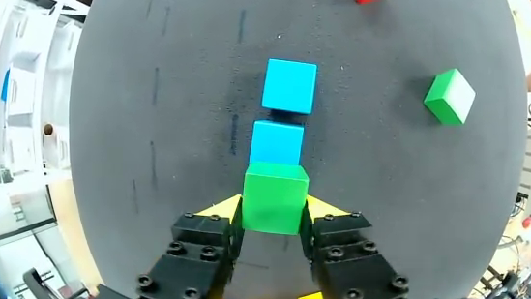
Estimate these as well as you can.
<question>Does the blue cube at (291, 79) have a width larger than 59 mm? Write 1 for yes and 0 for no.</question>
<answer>0</answer>
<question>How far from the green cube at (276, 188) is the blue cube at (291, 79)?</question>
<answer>I'd say 6.3 cm.</answer>
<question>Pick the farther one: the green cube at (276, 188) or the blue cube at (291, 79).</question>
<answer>the blue cube</answer>
